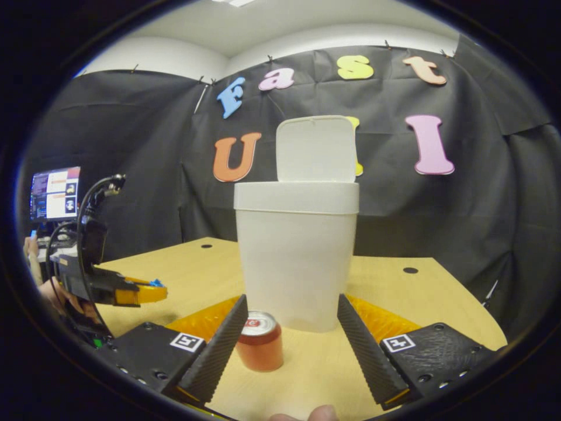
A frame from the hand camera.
depth from camera for the surface at <362, 141>
In millimetres, please.
Close to 635 millimetres.
Could you estimate how far the pop can @ <260, 342> is from the camera in millimetres?
Roughly 155 millimetres.
Tell me the distance from the viewpoint to the surface at <250, 300>. In millimetres, please.
That's 294 millimetres.
